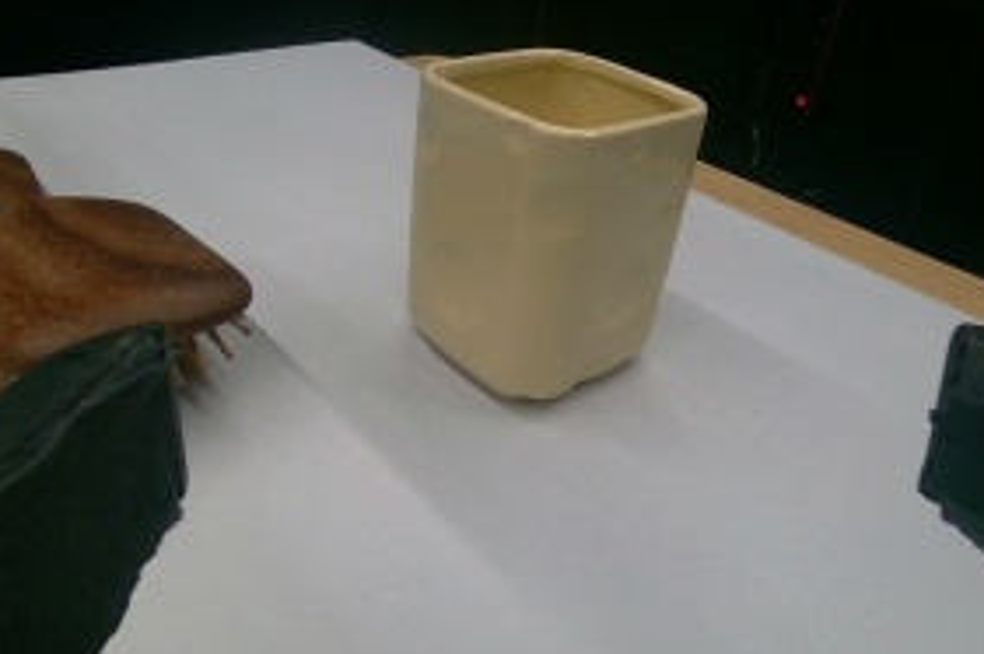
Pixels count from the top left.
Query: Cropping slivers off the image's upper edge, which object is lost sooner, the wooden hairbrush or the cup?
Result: The cup
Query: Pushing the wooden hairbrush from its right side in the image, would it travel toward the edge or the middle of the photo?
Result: The edge
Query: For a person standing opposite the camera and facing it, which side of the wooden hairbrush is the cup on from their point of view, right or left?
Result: Left
